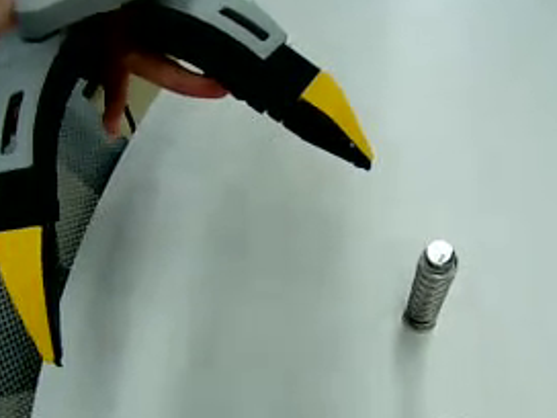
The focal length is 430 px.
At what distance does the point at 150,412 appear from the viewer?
0.634 feet

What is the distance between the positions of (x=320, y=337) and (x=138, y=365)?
98 mm

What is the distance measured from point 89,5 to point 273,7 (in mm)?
326

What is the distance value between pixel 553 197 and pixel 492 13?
0.922ft

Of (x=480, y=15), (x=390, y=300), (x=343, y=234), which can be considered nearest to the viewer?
(x=390, y=300)

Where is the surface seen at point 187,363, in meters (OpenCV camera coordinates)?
(-0.049, 0.074, 0.206)

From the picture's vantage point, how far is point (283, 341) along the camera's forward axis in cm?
20.6

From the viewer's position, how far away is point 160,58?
21.2 cm

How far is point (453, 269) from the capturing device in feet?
0.515

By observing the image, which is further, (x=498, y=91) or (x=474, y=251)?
(x=498, y=91)

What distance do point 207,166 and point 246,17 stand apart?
4.72 inches

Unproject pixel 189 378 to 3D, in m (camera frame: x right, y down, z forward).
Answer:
(-0.047, 0.080, 0.202)

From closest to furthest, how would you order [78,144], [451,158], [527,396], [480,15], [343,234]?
[527,396]
[343,234]
[451,158]
[78,144]
[480,15]

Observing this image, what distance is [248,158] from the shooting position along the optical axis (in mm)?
290

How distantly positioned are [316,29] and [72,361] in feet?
1.123

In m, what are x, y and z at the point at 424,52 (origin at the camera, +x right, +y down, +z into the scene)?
(0.119, -0.146, 0.357)

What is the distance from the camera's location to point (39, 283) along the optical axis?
0.441 feet

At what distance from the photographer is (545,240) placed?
221mm

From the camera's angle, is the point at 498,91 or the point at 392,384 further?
the point at 498,91

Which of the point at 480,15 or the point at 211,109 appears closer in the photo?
the point at 211,109

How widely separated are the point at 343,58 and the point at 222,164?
5.88 inches

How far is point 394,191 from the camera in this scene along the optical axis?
0.256 metres

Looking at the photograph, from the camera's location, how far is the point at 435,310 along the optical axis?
182 millimetres
